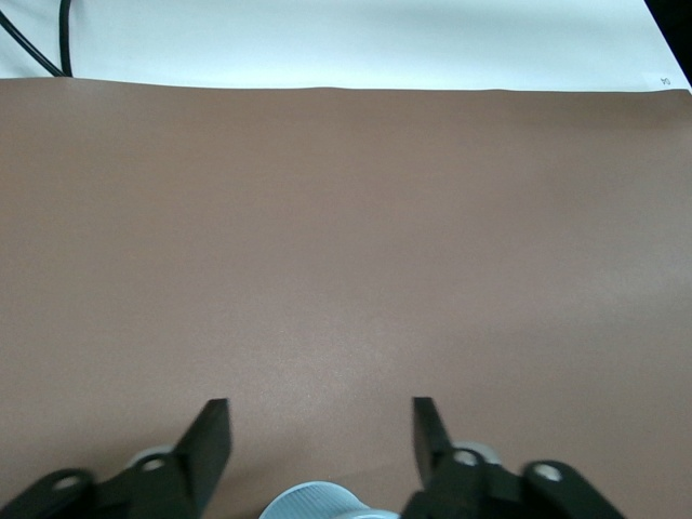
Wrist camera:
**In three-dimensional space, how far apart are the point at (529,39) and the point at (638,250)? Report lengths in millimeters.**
about 277 mm

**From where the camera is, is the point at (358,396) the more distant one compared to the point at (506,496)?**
yes

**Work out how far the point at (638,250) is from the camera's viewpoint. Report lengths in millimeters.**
about 426 mm

